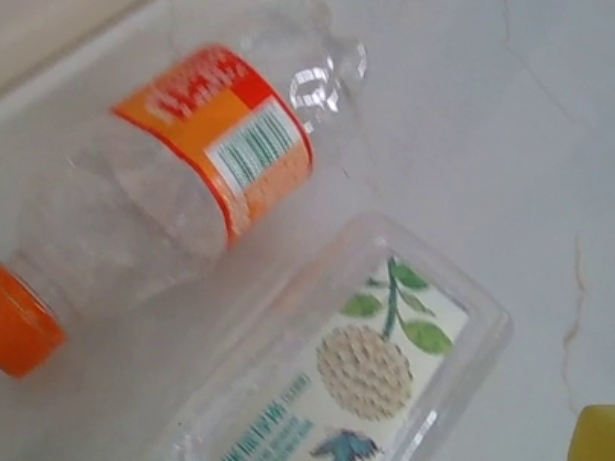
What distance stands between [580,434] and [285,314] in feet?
0.261

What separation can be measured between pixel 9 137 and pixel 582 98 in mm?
261

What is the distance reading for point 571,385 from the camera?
224 millimetres

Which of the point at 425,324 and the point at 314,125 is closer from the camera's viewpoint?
the point at 425,324

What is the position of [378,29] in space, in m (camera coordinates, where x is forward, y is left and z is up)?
(0.290, -0.034, 0.097)

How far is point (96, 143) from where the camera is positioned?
0.171m

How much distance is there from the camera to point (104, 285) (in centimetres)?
16.4

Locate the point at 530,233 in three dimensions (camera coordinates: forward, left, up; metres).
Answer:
(0.252, -0.091, -0.001)

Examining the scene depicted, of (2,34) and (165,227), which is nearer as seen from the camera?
(165,227)

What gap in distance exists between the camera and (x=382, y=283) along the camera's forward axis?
160 mm

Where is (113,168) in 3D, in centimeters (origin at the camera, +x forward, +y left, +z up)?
(16.5, 5.5, 1.8)

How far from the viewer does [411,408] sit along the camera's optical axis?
0.146 metres

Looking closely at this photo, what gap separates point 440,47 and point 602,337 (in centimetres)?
14.9

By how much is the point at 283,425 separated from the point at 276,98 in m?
0.101

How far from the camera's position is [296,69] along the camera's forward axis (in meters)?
0.199

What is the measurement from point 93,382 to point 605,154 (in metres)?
0.240

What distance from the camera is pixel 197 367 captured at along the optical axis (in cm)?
19.6

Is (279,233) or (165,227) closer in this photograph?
(165,227)

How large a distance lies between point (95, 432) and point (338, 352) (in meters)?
0.086

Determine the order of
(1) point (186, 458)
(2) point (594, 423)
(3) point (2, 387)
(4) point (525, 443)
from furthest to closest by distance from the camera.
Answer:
1. (4) point (525, 443)
2. (3) point (2, 387)
3. (1) point (186, 458)
4. (2) point (594, 423)

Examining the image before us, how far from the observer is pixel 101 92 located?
238mm

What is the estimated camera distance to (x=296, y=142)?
0.626ft

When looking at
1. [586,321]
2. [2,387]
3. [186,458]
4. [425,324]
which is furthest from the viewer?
[586,321]
